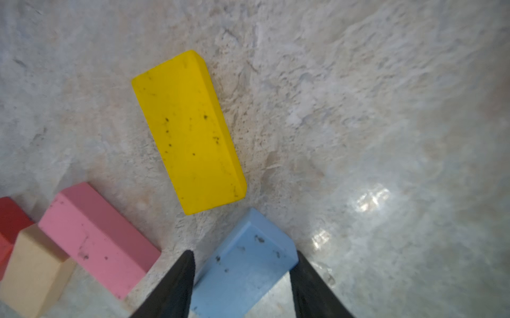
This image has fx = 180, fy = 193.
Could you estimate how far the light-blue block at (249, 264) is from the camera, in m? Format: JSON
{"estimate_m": 0.082}
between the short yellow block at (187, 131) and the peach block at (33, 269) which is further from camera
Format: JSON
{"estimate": "peach block"}
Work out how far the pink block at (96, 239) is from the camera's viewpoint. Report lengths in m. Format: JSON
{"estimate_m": 0.094}
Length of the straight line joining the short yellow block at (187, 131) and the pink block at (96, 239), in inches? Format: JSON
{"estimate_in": 3.0}
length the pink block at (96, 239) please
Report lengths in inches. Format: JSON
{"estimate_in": 2.4}
